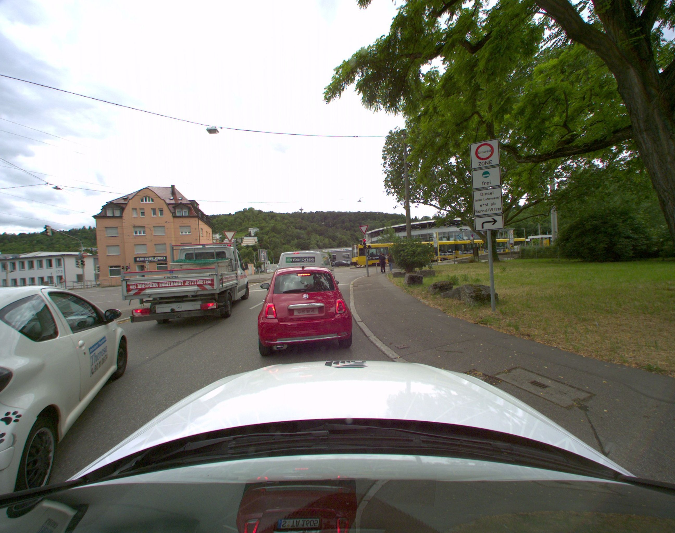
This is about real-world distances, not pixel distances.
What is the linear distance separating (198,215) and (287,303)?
54.4 meters

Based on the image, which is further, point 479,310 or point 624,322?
point 479,310

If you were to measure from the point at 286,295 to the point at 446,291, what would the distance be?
20.0ft

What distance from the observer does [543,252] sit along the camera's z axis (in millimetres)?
28565

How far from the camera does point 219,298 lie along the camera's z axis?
329 inches

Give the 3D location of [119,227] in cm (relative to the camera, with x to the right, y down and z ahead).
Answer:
(-3847, -637, 4372)

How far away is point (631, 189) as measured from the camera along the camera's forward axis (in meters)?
17.8

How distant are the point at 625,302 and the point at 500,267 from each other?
13.3 metres

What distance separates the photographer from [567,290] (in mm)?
7321

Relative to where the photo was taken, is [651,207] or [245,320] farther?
[651,207]

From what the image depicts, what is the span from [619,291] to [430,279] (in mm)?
6859

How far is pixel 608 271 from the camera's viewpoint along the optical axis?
11256 millimetres

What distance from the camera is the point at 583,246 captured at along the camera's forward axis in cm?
1929

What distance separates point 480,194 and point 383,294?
5.10 m

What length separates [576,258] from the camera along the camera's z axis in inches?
847

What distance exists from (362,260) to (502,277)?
1001 inches

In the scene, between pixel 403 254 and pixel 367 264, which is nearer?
pixel 403 254

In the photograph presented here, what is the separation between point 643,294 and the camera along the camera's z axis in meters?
6.10

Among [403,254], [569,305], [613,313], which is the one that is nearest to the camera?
[613,313]

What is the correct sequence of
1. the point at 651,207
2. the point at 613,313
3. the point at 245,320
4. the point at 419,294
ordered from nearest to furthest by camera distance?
the point at 613,313
the point at 245,320
the point at 419,294
the point at 651,207

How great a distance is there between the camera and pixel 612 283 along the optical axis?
7.65 m

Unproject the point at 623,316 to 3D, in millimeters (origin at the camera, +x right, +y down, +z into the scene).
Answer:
(5197, 933, 4675)

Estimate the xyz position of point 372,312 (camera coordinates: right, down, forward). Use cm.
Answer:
(86, 133, 710)
